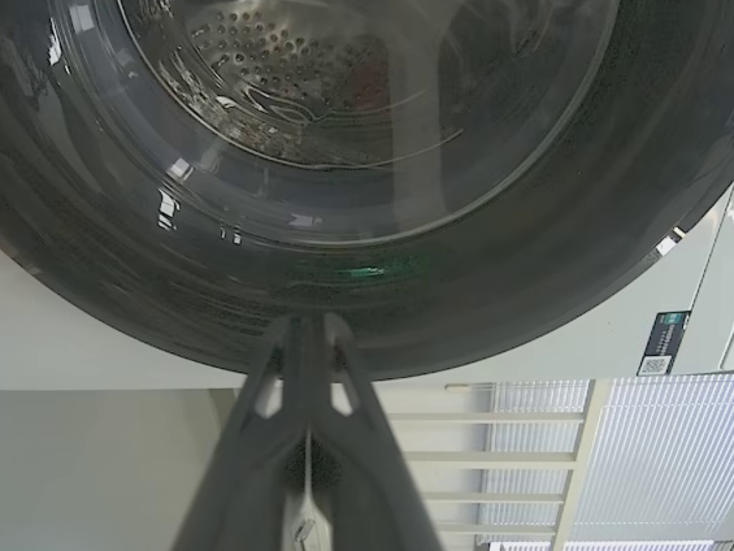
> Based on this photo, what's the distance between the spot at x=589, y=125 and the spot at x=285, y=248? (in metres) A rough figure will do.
roughly 0.21 m
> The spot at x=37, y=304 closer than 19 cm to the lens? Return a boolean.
false
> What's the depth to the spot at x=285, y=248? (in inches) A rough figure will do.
roughly 18 in
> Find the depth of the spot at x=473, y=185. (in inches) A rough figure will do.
roughly 17 in
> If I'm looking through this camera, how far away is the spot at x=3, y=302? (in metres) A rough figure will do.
roughly 0.45 m
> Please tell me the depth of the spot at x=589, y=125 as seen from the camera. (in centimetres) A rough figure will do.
roughly 38 cm
